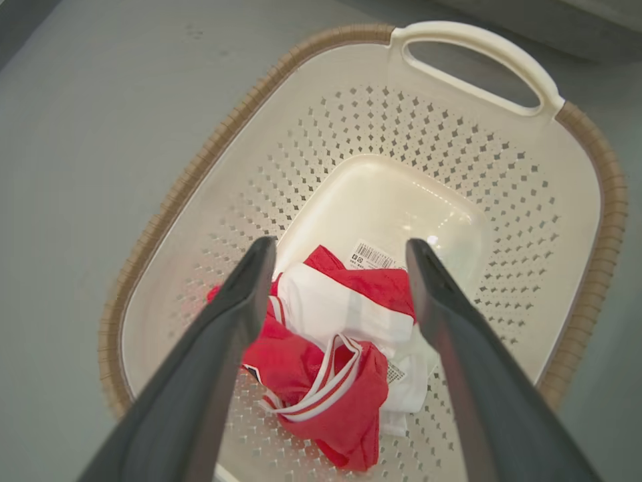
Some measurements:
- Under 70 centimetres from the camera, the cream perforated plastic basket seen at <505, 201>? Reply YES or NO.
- YES
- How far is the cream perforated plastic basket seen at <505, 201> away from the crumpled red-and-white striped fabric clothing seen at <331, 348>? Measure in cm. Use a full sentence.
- The real-world distance between the cream perforated plastic basket seen at <505, 201> and the crumpled red-and-white striped fabric clothing seen at <331, 348> is approximately 19 centimetres.
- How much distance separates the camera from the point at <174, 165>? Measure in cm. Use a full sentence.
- The distance from the camera to the point at <174, 165> is 39 centimetres.
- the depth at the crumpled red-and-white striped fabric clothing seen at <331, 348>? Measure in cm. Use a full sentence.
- Seen from the camera, the crumpled red-and-white striped fabric clothing seen at <331, 348> lies at a depth of 25 centimetres.
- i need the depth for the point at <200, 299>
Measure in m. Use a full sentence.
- The point at <200, 299> has a depth from the camera of 0.27 metres.
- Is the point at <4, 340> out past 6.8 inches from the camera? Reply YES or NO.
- YES
